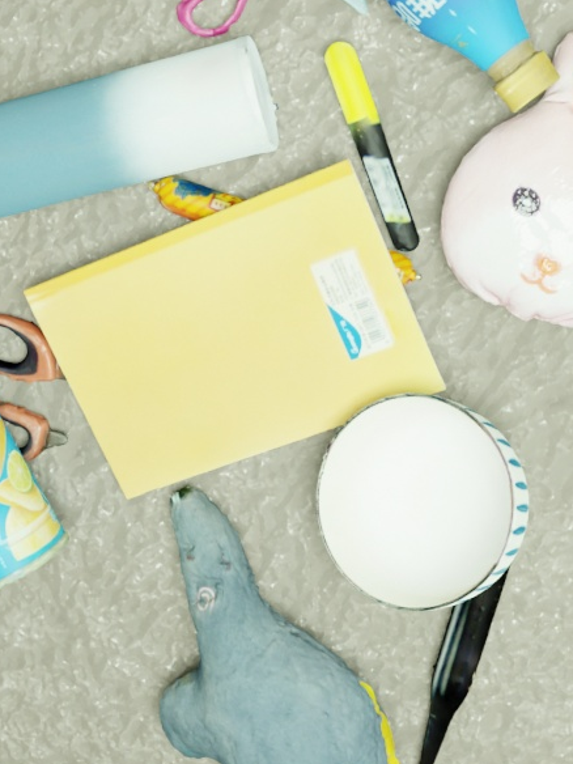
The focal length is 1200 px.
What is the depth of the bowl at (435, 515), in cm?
66.9
